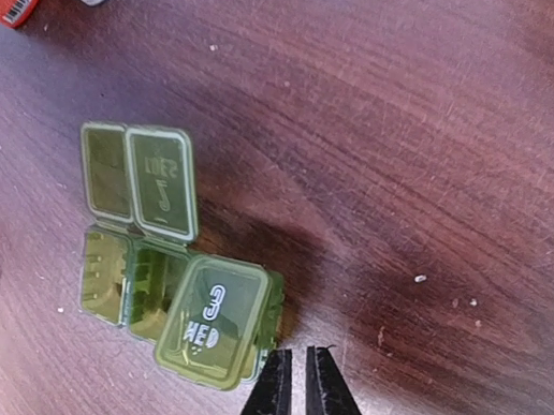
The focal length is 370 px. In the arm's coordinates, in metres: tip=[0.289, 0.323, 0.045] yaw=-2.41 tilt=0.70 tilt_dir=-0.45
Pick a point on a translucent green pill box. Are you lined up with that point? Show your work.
Translucent green pill box: pixel (143, 280)
Spot straight below the gripper: (324, 338)
Offset right in the image ~ -0.066 m
Offset up in the image ~ 0.021 m
Image right, in the arm's axes = (cos(yaw), sin(yaw)) = (cos(-2.41), sin(-2.41)) = (-0.744, -0.668)
Image up, in the arm's axes = (-sin(yaw), cos(yaw)) = (0.668, -0.744)
Move = offset right * image right + offset up * image up = -0.066 * (-0.744, -0.668) + 0.021 * (0.668, -0.744) = (0.063, 0.028) m
Goal = tip + move = (0.289, 0.323) + (0.063, 0.028) = (0.352, 0.351) m
Distance to move = sqrt(0.063**2 + 0.028**2) = 0.069 m
Lined up (within 0.02 m)? 0.069 >= 0.02, so no
